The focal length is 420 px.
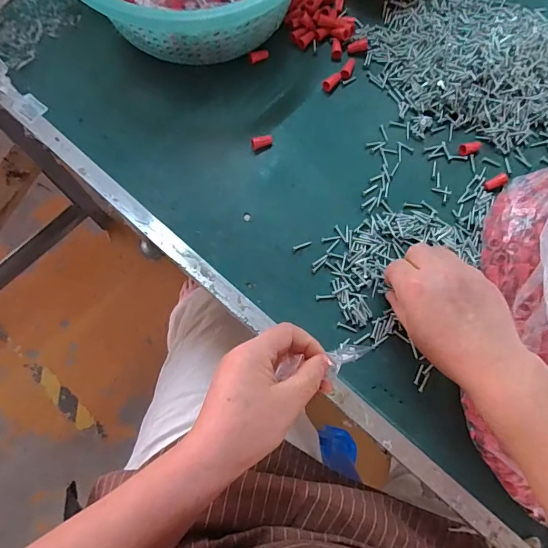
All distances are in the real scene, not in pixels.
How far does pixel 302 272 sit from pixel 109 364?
2.860 feet

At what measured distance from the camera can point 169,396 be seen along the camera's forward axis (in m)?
0.484

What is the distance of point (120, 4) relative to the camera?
398 mm

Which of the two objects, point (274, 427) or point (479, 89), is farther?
point (479, 89)

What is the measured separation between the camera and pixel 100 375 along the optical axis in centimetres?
111.0

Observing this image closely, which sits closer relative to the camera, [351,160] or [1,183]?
[351,160]

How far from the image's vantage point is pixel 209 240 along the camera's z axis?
430 millimetres

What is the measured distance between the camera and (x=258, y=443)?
11.16 inches

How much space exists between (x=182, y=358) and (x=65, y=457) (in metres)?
0.780

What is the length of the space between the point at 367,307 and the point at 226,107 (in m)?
0.269

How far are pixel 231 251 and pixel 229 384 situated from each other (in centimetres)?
16.7

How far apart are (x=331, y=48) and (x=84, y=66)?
280mm

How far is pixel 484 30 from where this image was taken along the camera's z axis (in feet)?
1.539

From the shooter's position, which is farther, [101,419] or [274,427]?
[101,419]

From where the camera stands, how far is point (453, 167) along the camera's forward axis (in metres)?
0.454

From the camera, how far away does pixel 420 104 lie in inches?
18.31

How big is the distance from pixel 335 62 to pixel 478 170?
201 millimetres

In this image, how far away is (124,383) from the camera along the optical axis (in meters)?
1.120

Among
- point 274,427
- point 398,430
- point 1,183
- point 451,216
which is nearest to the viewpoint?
point 274,427

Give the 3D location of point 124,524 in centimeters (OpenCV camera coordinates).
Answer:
(-9.2, 15.3, 25.7)

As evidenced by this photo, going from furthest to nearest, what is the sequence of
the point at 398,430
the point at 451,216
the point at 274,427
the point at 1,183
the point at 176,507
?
1. the point at 1,183
2. the point at 451,216
3. the point at 398,430
4. the point at 274,427
5. the point at 176,507

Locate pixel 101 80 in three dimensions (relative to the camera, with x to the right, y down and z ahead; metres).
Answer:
(-0.192, -0.215, 0.469)

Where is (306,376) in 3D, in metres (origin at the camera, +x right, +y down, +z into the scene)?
(0.024, 0.076, 0.313)
